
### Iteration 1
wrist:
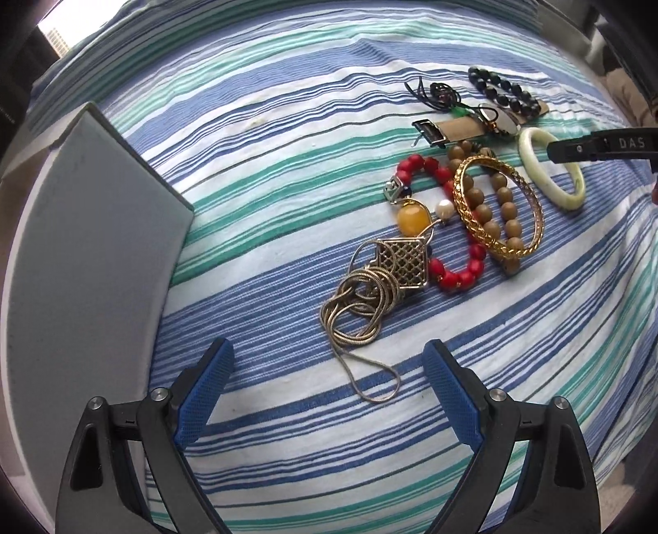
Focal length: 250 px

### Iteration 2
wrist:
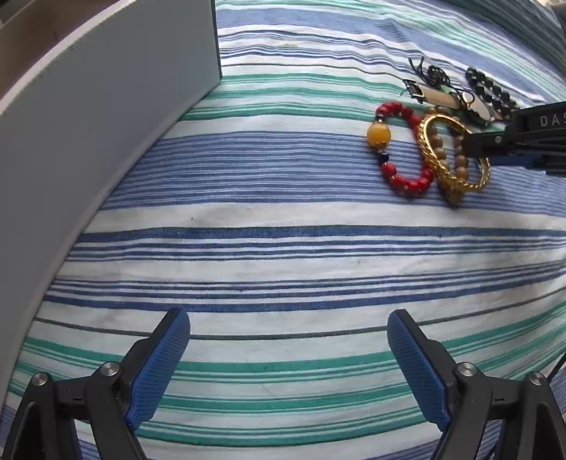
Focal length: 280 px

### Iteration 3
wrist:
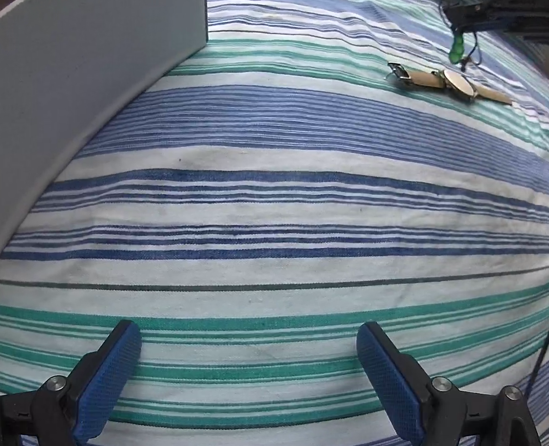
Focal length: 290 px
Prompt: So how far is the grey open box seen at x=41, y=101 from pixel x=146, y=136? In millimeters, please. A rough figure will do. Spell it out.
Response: sixty-four millimetres

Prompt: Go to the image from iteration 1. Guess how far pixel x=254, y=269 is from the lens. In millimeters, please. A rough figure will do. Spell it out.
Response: one hundred twenty-eight millimetres

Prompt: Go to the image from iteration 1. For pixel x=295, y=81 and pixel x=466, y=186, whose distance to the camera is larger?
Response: pixel x=295, y=81

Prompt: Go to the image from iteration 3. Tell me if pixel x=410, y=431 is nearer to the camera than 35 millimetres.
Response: no

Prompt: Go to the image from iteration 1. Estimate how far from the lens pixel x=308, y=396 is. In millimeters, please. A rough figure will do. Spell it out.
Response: one hundred twelve millimetres

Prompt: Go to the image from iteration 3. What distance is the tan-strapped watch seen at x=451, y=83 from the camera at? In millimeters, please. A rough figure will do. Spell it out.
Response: two hundred three millimetres

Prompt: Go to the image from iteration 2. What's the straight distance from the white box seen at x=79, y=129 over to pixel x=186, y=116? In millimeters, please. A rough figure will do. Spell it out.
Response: eighty-five millimetres

